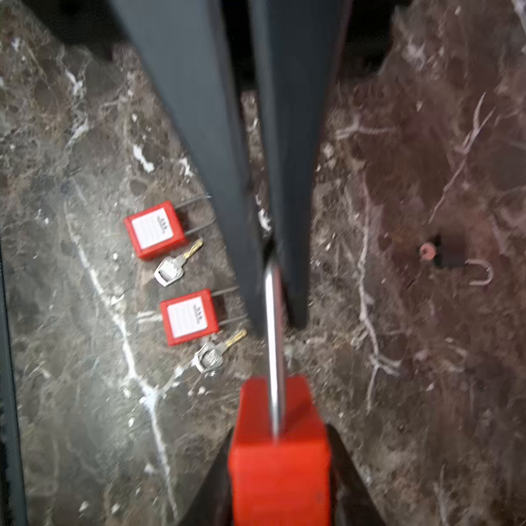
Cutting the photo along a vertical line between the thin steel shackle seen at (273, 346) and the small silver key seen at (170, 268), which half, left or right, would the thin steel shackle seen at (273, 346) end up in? Right.
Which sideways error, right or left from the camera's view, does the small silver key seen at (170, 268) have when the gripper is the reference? Left.
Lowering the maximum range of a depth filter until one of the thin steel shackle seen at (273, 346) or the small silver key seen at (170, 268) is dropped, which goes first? The small silver key.
